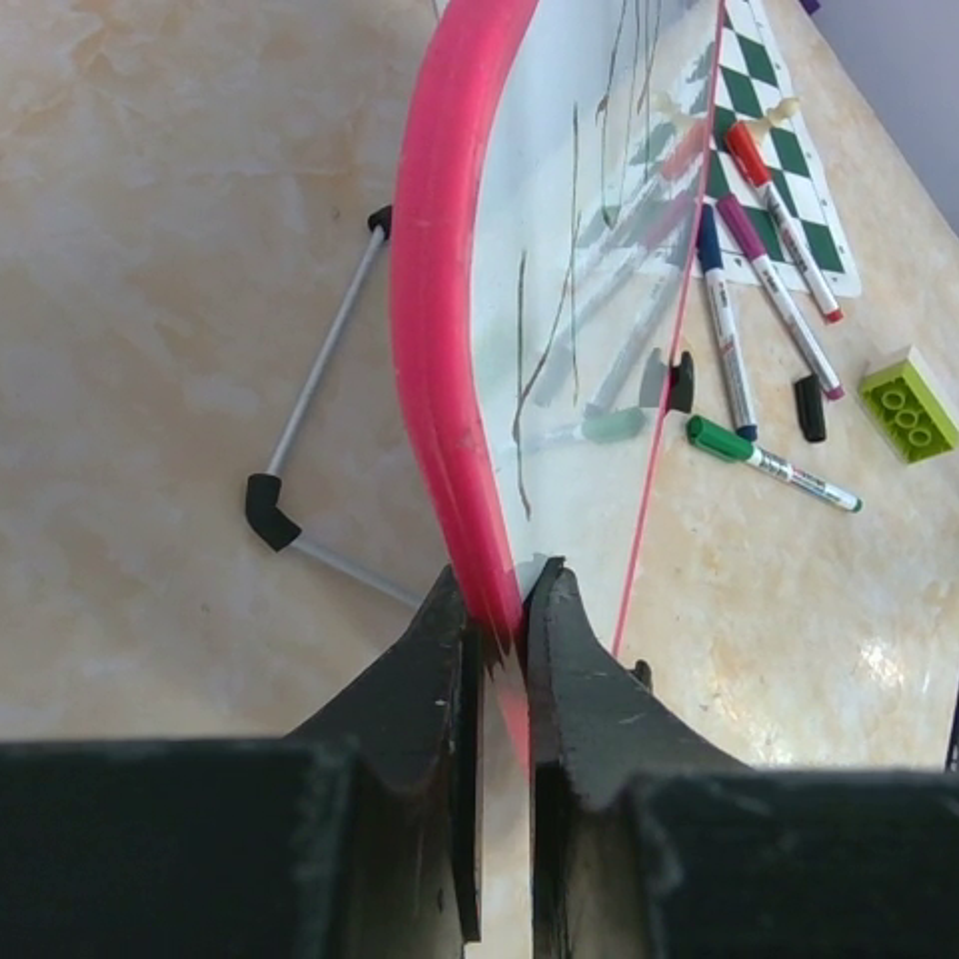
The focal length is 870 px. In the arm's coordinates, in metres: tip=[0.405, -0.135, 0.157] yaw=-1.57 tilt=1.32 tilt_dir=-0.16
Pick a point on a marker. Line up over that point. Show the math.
Marker: at (732, 210)
Where the gripper would land: (236, 699)
Gap right in the picture: about 0.260 m
Gap up in the picture: about 0.311 m
Picture right, in the arm's axes = (cos(yaw), sin(yaw)) = (cos(-1.57), sin(-1.57)) = (0.001, -1.000)
Picture up, in the arm's axes = (-sin(yaw), cos(yaw)) = (1.000, 0.001)
Move = gap right * picture right + gap up * picture up = 0.260 * (0.001, -1.000) + 0.311 * (1.000, 0.001) = (0.311, -0.260) m
New position = tip + move = (0.405, -0.135) + (0.311, -0.260) = (0.716, -0.395) m
Length of the move = sqrt(0.311^2 + (-0.260)^2) = 0.405 m
Lined up to begin with (within 0.02 m)? 0.405 >= 0.02, so no
